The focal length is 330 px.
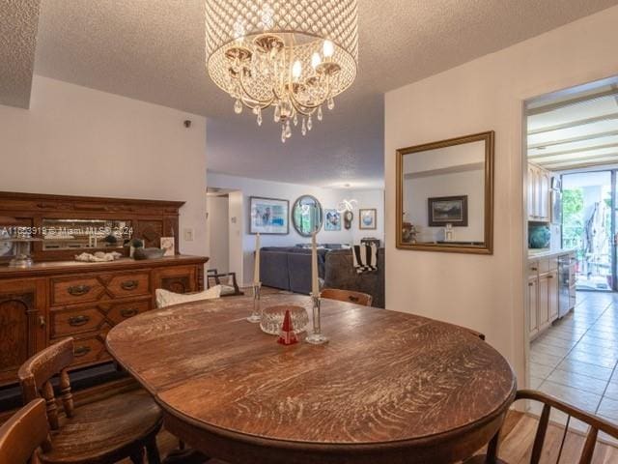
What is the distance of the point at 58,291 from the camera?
2.15 m

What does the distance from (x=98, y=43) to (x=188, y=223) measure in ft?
5.62

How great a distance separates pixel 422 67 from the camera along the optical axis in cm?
246

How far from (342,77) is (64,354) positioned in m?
1.76

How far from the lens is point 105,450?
1053mm

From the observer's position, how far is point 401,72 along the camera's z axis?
8.31 ft

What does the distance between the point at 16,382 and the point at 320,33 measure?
2.67 m

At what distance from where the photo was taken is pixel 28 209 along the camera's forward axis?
2480 mm

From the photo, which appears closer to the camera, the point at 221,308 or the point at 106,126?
the point at 221,308

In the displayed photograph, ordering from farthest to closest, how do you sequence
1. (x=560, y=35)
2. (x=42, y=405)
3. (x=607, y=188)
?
1. (x=607, y=188)
2. (x=560, y=35)
3. (x=42, y=405)

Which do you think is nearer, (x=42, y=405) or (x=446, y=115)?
(x=42, y=405)

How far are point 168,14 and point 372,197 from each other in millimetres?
8542

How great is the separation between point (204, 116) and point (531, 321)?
3.95 m

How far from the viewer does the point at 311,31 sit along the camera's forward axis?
1.33 metres

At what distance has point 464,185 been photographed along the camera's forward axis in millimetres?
2475

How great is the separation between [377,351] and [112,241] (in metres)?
2.64

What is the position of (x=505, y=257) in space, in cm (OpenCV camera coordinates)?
(132, 17, 222)

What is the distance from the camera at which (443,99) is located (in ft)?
8.42

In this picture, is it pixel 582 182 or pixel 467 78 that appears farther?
pixel 582 182

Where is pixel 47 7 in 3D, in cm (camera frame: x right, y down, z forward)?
(-141, -121, 178)

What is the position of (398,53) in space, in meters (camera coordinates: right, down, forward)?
(0.61, -1.22, 2.27)

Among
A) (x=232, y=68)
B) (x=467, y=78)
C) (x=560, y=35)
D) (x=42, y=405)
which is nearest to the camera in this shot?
(x=42, y=405)

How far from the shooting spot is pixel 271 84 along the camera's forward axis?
1.76 meters
